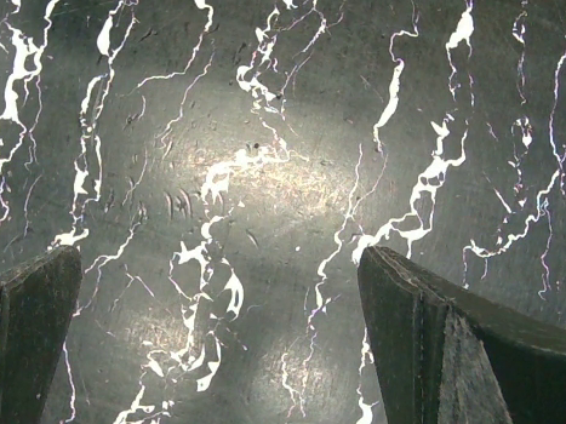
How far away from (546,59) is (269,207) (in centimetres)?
21.1

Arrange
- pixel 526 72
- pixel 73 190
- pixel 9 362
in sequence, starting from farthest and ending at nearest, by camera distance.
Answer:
pixel 526 72, pixel 73 190, pixel 9 362

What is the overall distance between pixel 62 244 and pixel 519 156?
30.9cm

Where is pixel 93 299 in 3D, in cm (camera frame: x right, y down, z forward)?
(-12.5, 5.8, 30.6)

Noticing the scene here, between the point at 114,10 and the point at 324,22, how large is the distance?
144mm

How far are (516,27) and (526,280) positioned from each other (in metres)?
0.17

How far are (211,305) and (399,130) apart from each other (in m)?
0.17

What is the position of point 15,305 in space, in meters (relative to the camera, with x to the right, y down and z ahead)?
(-0.059, 0.021, 0.100)

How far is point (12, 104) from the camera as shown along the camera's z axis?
1.011 ft

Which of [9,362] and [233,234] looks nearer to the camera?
[9,362]

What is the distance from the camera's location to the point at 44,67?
310 mm

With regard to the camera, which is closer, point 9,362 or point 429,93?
point 9,362

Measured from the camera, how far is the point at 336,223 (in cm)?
31.8

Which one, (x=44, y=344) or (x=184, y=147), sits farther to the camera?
(x=184, y=147)

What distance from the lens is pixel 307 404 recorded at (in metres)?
0.31

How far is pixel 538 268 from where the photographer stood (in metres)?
0.32

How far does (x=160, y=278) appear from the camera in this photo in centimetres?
30.9

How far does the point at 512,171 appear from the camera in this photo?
32.6 centimetres

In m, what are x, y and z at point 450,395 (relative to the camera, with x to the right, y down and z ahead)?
(0.031, 0.034, 0.092)

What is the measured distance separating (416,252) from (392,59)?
5.10 inches

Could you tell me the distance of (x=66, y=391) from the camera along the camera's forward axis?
11.92 inches

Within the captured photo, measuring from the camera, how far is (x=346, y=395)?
0.31 meters

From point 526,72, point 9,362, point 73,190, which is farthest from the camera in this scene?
point 526,72
